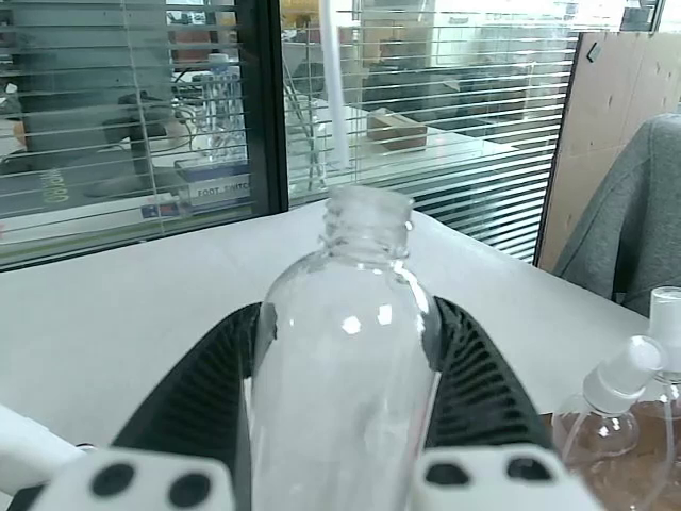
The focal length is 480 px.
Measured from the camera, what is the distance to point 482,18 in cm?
90.4

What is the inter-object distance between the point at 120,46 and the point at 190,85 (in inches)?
4.06

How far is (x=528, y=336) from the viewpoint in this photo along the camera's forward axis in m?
0.512

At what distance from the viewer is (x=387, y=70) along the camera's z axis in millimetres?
856

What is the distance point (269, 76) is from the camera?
28.79 inches

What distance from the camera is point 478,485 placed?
71 millimetres

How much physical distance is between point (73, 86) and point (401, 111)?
21.06 inches

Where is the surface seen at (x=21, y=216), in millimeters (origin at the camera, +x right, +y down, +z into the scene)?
(-446, -47, 690)

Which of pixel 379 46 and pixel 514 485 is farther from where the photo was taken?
pixel 379 46

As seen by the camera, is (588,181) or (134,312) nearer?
(134,312)

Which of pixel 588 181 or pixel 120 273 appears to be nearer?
pixel 120 273

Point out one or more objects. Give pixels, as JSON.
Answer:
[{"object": "clear bottle", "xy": [346, 384]}]

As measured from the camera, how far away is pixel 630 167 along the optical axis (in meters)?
0.507

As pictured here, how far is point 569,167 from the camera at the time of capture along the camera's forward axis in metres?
0.848

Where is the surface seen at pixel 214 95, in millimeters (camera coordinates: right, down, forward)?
(-184, -235, 736)

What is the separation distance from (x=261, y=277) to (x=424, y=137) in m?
0.530

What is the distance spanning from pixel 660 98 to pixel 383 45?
52.6cm

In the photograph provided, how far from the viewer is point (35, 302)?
53.6 centimetres
